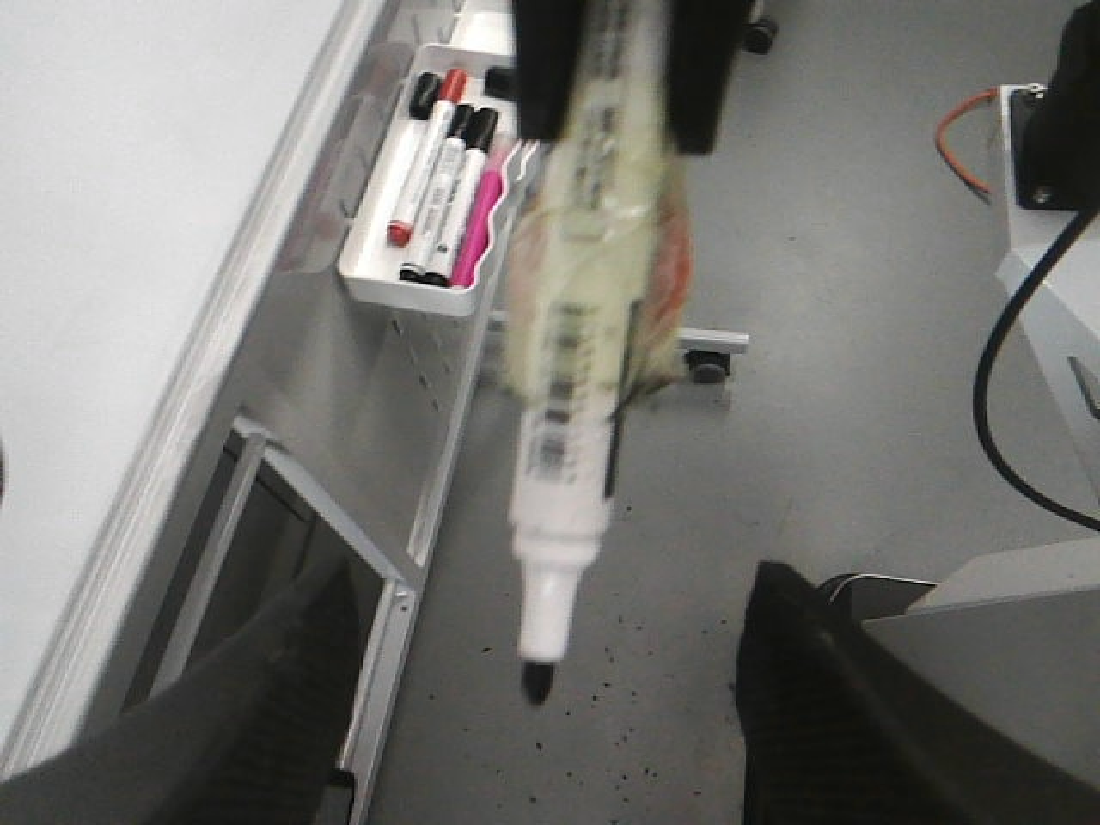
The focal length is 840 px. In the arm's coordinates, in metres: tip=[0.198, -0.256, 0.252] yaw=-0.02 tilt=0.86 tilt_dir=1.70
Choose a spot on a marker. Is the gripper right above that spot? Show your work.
Marker: at (568, 428)
Going straight down, the gripper lands at: (550, 624)
Offset right in the image ~ 0.004 m
Offset up in the image ~ 0.023 m
Image right, in the arm's axes = (cos(yaw), sin(yaw)) = (cos(-0.02), sin(-0.02)) = (1.000, -0.020)
Image up, in the arm's axes = (-sin(yaw), cos(yaw)) = (0.020, 1.000)
Move = offset right * image right + offset up * image up = 0.004 * (1.000, -0.020) + 0.023 * (0.020, 1.000) = (0.004, 0.023) m
Goal = tip + move = (0.198, -0.256) + (0.004, 0.023) = (0.202, -0.233) m
Distance to move = sqrt(0.004**2 + 0.023**2) = 0.023 m
Lined up (within 0.02 m)? 0.023 >= 0.02, so no
